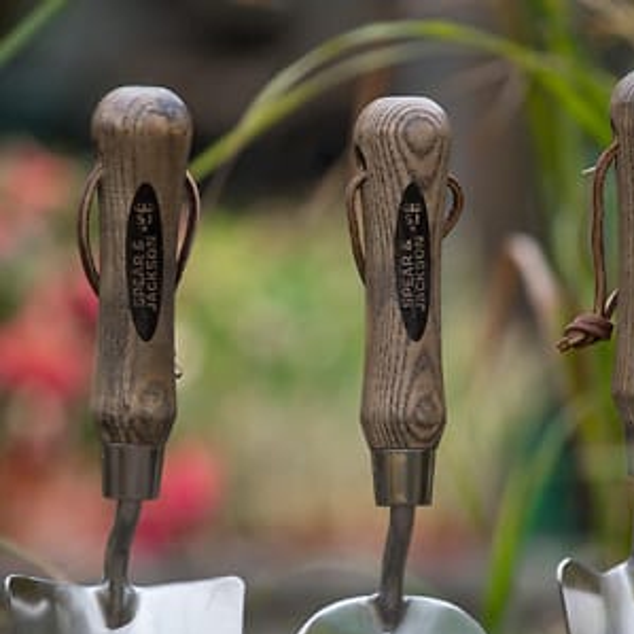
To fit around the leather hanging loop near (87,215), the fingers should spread 4.6 centimetres.
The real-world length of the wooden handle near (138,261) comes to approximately 13.2 centimetres.
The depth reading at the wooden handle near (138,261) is 112.7 centimetres.
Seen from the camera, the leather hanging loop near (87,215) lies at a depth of 114.5 centimetres.
